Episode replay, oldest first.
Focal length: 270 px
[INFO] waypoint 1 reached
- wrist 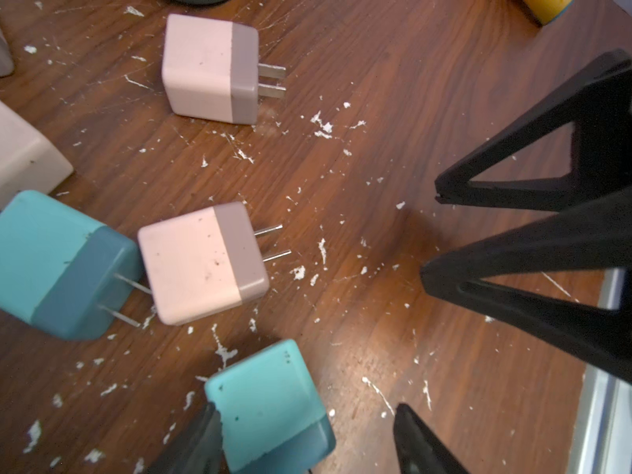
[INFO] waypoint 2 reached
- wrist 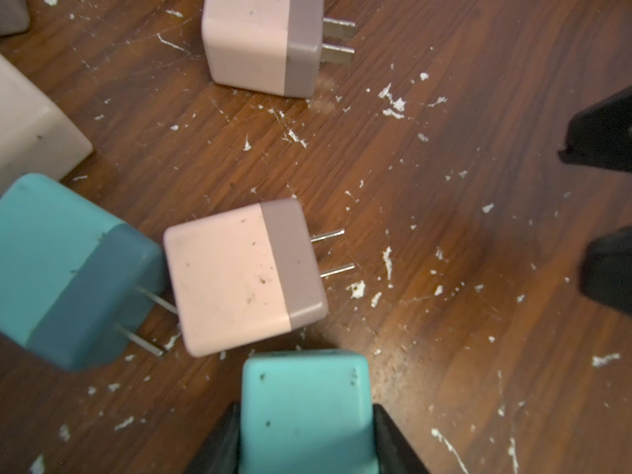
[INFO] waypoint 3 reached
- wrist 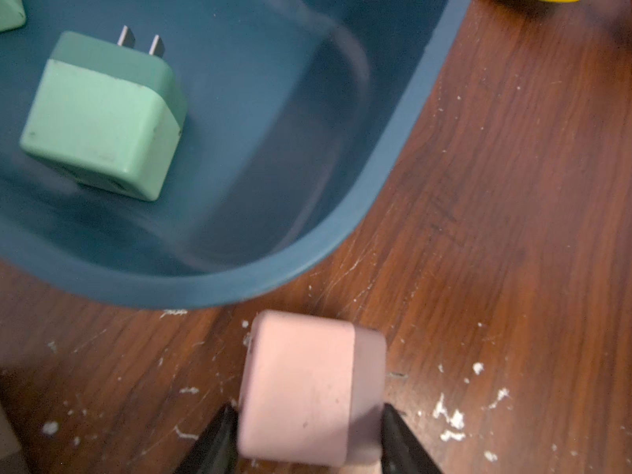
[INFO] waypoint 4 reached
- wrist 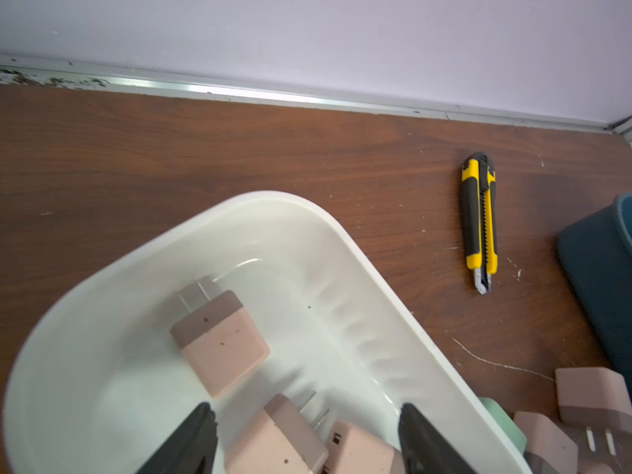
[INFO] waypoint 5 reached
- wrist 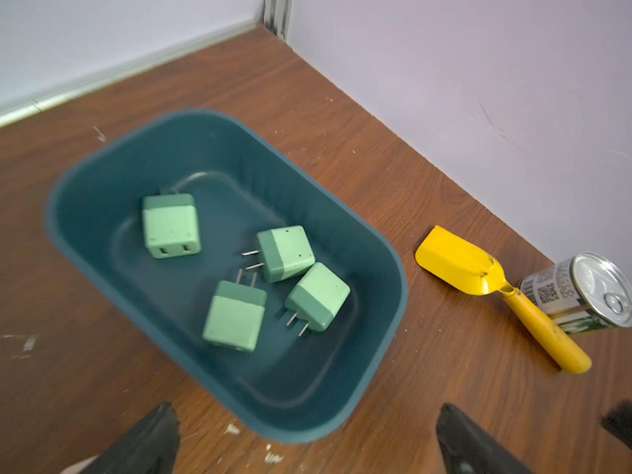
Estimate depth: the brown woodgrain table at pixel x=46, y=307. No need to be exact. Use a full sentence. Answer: The picture puts the brown woodgrain table at pixel x=46, y=307 at a depth of 19 centimetres.
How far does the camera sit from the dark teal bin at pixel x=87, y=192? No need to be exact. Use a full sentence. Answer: The dark teal bin at pixel x=87, y=192 lies at roughly 19 centimetres from the camera.
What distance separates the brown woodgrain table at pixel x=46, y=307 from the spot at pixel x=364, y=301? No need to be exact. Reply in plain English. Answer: Straight-line distance, the brown woodgrain table at pixel x=46, y=307 to the spot at pixel x=364, y=301: 26 centimetres.
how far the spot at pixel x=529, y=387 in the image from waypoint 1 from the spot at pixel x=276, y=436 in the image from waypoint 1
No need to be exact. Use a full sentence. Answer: The distance from the spot at pixel x=529, y=387 in the image from waypoint 1 to the spot at pixel x=276, y=436 in the image from waypoint 1 is 17 centimetres.
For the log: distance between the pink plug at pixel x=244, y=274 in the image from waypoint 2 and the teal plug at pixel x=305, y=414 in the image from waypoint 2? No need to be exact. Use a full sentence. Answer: The teal plug at pixel x=305, y=414 in the image from waypoint 2 lies at a distance from the pink plug at pixel x=244, y=274 in the image from waypoint 2 of about 4 centimetres.
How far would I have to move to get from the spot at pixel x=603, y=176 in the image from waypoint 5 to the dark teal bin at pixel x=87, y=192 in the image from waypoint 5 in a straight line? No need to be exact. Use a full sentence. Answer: A string stretched from the spot at pixel x=603, y=176 in the image from waypoint 5 to the dark teal bin at pixel x=87, y=192 in the image from waypoint 5 would measure 53 centimetres.
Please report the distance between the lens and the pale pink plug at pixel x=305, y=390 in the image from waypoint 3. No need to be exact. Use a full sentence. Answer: Measured from the camera, the pale pink plug at pixel x=305, y=390 in the image from waypoint 3 is 7 centimetres away.
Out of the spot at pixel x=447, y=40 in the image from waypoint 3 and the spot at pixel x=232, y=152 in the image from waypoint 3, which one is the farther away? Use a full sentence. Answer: From the camera's viewpoint, the farther of the spot at pixel x=447, y=40 in the image from waypoint 3 and the spot at pixel x=232, y=152 in the image from waypoint 3 is the spot at pixel x=232, y=152 in the image from waypoint 3.
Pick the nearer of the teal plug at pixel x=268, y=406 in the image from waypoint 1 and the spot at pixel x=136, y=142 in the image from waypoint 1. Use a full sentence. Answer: Comparing how far the teal plug at pixel x=268, y=406 in the image from waypoint 1 and the spot at pixel x=136, y=142 in the image from waypoint 1 are from the camera, the nearer is the teal plug at pixel x=268, y=406 in the image from waypoint 1.
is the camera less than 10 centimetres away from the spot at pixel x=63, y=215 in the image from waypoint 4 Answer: No
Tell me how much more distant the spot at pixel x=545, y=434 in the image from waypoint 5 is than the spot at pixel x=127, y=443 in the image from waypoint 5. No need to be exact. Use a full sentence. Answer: Along the viewing axis, the spot at pixel x=545, y=434 in the image from waypoint 5 lies beyond the spot at pixel x=127, y=443 in the image from waypoint 5 by 19 centimetres.
